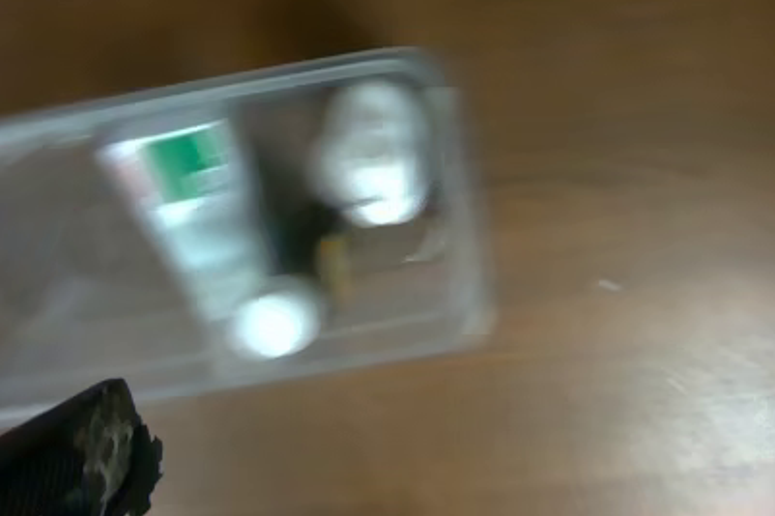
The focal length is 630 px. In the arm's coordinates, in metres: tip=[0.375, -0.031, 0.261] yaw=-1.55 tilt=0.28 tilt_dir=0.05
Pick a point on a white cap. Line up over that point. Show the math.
White cap: at (275, 323)
Where the gripper would land: (446, 174)
Gap right in the image ~ -0.070 m
Gap up in the image ~ -0.047 m
Image right, in the arm's axes = (cos(yaw), sin(yaw)) = (cos(-1.55), sin(-1.55)) = (0.021, -1.000)
Image up, in the arm's axes = (-sin(yaw), cos(yaw)) = (1.000, 0.021)
Move = gap right * image right + gap up * image up = -0.070 * (0.021, -1.000) + (-0.047) * (1.000, 0.021) = (-0.048, 0.069) m
New position = tip + move = (0.375, -0.031) + (-0.048, 0.069) = (0.327, 0.038) m
Distance to move = sqrt((-0.048)**2 + 0.069**2) = 0.084 m
Lined up before the move (within 0.02 m)? 0.084 >= 0.02, so no
